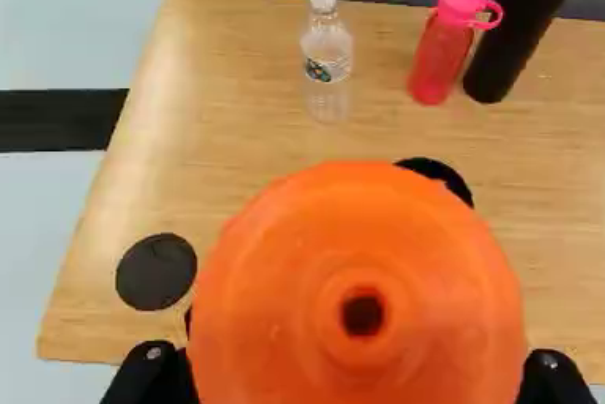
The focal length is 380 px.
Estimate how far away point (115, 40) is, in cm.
157.4
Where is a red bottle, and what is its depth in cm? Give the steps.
Location: (448, 37)
Edges: (424, 29), (465, 58)
Apparent size = sqrt((465 - 424)**2 + (58 - 29)**2) = 50 px
Physical size ~ 6.9 cm
Depth = focal length * physical size / apparent size = 380 * 6.9 / 50 = 52.4 cm
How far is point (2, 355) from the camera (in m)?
1.05
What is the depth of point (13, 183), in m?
1.28
